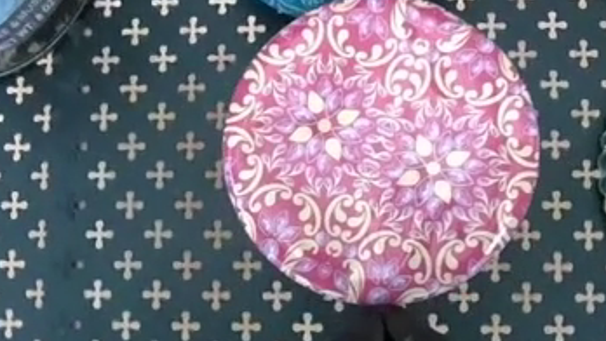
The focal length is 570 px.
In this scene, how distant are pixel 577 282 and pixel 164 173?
11.2 cm

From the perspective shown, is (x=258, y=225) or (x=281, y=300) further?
(x=281, y=300)

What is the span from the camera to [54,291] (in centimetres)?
15.1

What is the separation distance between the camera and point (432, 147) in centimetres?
11.2

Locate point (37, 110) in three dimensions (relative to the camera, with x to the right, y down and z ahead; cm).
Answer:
(-7.3, -1.6, 16.1)

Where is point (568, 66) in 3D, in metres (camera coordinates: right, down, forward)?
(0.071, -0.027, 0.150)

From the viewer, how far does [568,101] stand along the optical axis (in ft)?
0.487

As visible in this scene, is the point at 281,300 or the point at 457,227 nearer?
the point at 457,227

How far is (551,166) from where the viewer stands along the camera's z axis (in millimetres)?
146

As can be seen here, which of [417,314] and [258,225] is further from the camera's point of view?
[417,314]

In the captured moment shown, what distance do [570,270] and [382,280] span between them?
62 mm

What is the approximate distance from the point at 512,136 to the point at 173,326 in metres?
0.096

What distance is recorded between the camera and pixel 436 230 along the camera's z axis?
10.9 centimetres

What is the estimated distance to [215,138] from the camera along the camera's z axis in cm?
15.5

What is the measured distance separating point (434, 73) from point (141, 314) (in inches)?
3.77

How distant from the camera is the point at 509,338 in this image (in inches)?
5.45

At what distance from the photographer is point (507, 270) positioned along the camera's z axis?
142mm

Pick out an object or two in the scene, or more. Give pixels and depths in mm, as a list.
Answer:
- pink holder (382, 148): 112 mm
